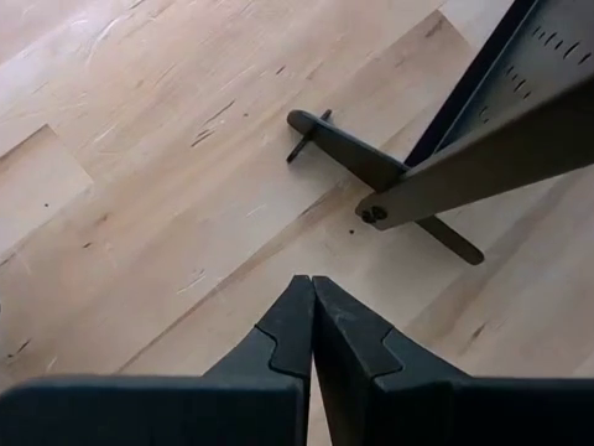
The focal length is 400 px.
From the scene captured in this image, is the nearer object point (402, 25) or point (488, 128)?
point (488, 128)

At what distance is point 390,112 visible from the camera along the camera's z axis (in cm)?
24.7

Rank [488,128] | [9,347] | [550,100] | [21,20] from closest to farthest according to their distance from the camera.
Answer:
[550,100]
[488,128]
[9,347]
[21,20]

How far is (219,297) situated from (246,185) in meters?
0.07

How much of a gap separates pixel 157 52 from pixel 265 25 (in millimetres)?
67

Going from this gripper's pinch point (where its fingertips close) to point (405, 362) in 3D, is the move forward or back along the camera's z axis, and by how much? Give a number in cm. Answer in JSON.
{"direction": "back", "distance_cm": 4.7}

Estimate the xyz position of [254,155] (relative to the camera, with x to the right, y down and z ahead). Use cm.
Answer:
(-2.5, -3.9, 23.3)

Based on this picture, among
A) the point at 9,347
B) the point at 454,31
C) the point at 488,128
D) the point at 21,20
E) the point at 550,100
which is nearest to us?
the point at 550,100

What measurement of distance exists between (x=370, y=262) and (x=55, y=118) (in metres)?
0.20

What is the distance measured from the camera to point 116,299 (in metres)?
0.21

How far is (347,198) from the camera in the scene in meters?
0.24

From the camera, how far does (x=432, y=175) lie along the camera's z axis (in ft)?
0.46

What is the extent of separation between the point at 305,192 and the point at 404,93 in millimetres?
88

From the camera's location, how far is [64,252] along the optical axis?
0.697 ft

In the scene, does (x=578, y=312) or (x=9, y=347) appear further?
(x=578, y=312)

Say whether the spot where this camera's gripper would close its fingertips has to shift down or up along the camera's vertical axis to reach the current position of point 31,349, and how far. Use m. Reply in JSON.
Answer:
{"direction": "down", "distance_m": 0.047}

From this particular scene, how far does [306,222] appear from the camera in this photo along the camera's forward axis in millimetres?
232

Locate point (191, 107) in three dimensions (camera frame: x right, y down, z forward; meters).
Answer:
(-0.062, -0.068, 0.232)

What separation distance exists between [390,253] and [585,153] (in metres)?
0.15

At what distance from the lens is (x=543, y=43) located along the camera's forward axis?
0.18m

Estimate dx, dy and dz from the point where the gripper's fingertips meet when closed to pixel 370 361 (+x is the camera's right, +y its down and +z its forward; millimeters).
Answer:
(6, 2, -46)

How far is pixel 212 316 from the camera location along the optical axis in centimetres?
21.9

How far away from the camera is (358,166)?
0.747ft

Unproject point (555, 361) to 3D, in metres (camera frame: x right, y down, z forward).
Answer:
(0.152, 0.082, 0.241)

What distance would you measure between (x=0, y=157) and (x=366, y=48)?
0.22 metres

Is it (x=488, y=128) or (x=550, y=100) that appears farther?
(x=488, y=128)

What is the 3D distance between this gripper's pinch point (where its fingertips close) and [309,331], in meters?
0.04
